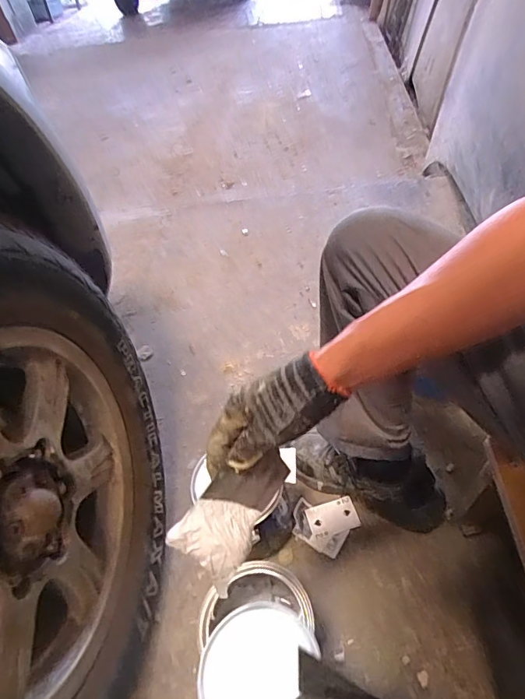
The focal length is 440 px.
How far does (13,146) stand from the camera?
0.53 metres

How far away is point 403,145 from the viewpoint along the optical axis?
1.85 metres

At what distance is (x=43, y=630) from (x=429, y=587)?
547 mm

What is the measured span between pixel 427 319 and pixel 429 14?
2153 millimetres

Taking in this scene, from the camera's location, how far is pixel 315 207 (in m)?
1.52

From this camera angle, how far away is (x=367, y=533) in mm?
750

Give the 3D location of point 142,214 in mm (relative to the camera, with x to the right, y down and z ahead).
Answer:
(-453, -509, 1655)

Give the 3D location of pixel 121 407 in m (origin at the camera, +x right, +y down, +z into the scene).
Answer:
(-0.225, 0.092, 0.699)

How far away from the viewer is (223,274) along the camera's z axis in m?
1.33

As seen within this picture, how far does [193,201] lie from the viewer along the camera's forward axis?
170.6 cm

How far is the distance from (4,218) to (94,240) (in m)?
0.24

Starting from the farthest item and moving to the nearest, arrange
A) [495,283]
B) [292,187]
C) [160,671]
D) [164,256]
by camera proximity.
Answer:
[292,187] > [164,256] > [160,671] > [495,283]

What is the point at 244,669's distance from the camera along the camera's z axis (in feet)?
1.65

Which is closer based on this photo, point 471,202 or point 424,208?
point 471,202

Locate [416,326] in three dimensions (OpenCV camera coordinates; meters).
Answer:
(0.130, -0.019, 0.370)

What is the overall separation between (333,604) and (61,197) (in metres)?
0.74

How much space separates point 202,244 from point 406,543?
3.498 ft

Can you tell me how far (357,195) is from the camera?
1.52m

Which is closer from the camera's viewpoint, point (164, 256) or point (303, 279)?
point (303, 279)

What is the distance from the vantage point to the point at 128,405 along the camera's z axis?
71.2 centimetres

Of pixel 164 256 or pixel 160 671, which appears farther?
pixel 164 256

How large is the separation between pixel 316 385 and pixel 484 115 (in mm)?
978

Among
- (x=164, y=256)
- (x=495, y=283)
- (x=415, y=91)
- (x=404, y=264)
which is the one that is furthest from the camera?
(x=415, y=91)
